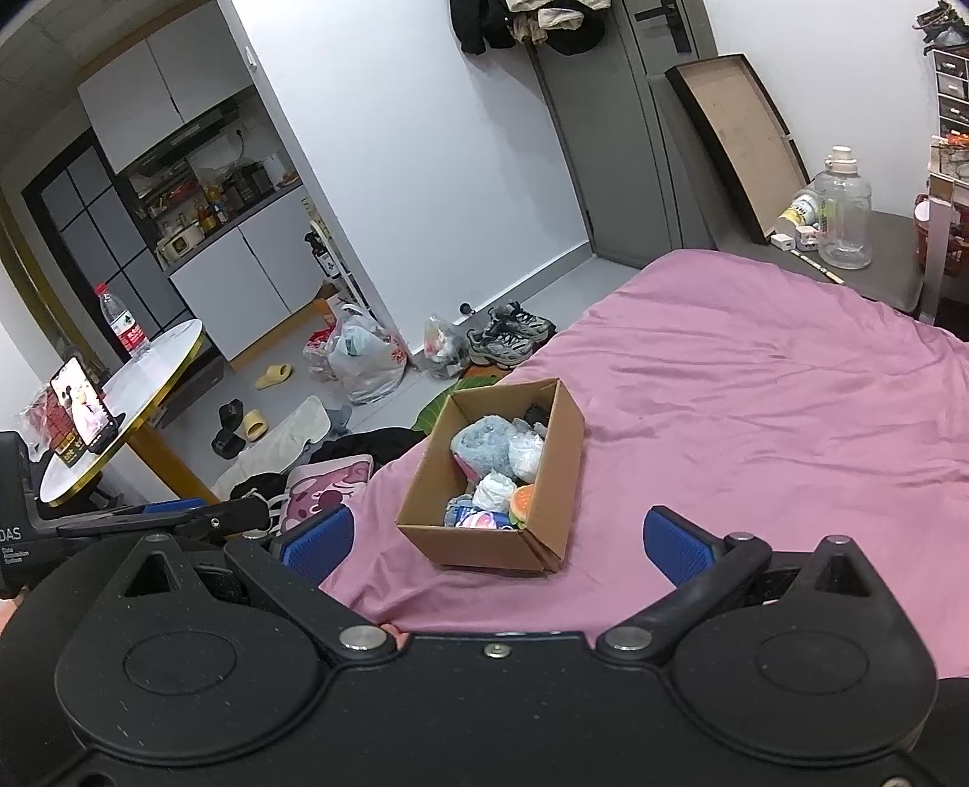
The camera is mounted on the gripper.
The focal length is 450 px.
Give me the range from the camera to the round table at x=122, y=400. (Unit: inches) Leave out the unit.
27.5
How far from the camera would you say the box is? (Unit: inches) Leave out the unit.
16.9
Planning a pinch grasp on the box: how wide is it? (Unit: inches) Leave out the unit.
7.3
